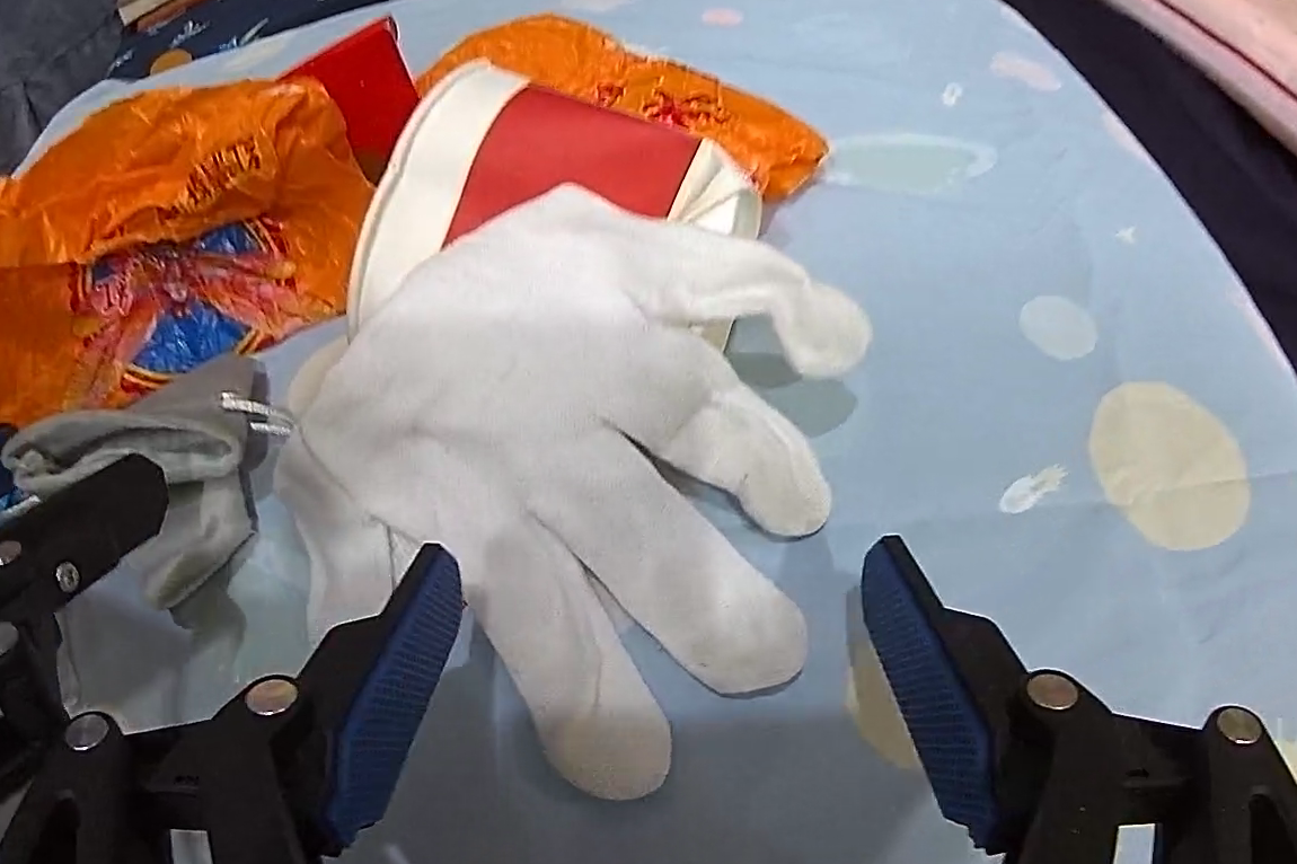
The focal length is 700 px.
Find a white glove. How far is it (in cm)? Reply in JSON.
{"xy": [572, 399], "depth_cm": 14.0}
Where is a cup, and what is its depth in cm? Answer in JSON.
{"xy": [549, 151], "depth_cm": 15.7}
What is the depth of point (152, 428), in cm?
13.6
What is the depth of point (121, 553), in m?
0.10
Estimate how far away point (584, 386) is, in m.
0.14
